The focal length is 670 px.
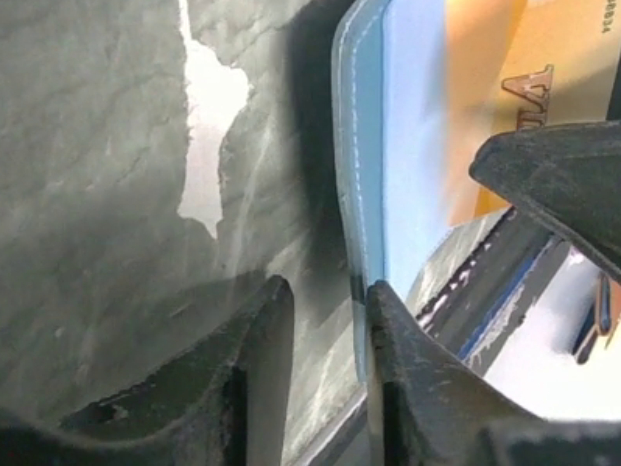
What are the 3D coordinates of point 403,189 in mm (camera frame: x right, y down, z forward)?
(24, -11, 168)

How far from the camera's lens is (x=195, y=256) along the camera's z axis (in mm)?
132

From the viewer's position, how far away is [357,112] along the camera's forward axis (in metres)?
0.138

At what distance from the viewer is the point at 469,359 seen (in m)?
0.331

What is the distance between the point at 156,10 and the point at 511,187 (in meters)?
0.094

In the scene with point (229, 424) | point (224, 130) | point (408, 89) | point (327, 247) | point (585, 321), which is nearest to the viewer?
point (229, 424)

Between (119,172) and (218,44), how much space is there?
0.027 m

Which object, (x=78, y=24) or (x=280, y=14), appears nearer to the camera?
(x=78, y=24)

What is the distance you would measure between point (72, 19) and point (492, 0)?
10.7 cm

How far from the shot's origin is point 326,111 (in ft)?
0.491

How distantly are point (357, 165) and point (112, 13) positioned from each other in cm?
6.5

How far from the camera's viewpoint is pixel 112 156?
0.345 ft

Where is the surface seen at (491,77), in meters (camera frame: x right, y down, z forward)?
(0.048, -0.042, 0.175)

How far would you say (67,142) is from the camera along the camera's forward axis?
0.098 metres

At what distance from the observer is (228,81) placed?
120 mm

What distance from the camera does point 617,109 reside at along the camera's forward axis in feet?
0.628

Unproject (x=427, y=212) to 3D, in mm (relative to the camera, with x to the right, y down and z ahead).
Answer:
(33, -6, 187)

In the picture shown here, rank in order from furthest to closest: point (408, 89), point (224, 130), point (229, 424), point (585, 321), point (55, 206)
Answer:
point (585, 321) > point (408, 89) > point (224, 130) > point (55, 206) > point (229, 424)

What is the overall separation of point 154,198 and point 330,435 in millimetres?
138

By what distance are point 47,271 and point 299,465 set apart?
0.135 m

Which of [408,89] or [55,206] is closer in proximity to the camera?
[55,206]

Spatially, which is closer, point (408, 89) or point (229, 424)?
point (229, 424)

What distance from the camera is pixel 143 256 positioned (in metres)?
0.120
